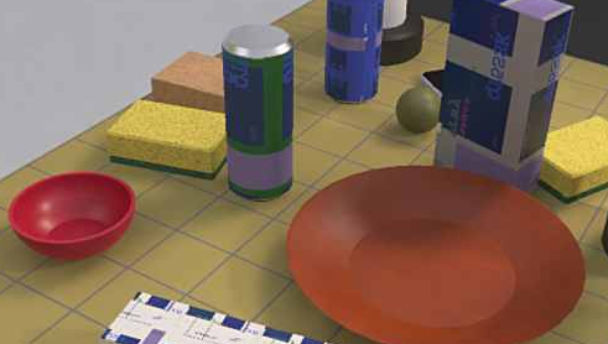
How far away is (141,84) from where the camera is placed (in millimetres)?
2720

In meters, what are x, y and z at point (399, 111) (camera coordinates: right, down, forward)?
(0.086, -0.054, 0.762)

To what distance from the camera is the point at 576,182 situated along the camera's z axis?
67.7cm

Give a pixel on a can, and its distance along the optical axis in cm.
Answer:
(259, 110), 63.3 cm

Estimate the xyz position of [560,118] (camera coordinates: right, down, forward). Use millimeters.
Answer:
(248, -52, 807)

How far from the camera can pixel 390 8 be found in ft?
2.877

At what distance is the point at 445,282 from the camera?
1.963 feet

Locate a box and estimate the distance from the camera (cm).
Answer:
(500, 81), 64.0 cm

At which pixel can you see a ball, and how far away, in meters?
(419,110), 0.750 meters

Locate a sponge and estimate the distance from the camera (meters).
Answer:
[170, 140], 0.703 meters

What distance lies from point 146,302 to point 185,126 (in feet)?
0.743

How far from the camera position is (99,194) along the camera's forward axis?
65.9cm

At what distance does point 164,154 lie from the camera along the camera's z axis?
0.707 m

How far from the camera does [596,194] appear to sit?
0.700m

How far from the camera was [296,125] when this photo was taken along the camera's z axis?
2.580 feet
